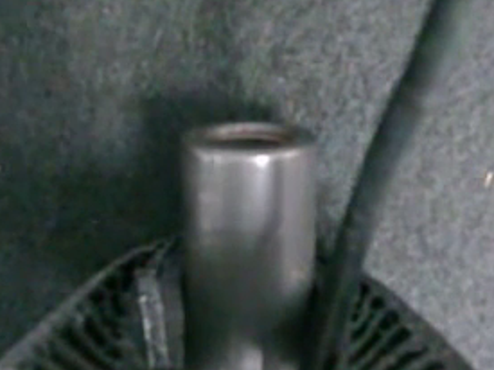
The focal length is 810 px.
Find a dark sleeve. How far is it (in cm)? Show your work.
Location: (245, 250)
Edge pixels: (185, 262), (315, 262)
Apparent span = 315 - 185 = 130 px
Physical span ≈ 1.7 cm
Depth = focal length * physical span / apparent span = 810 * 1.7 / 130 = 10.6 cm
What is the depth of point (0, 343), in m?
0.125
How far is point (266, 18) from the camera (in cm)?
12.0
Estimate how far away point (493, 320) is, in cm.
12.4
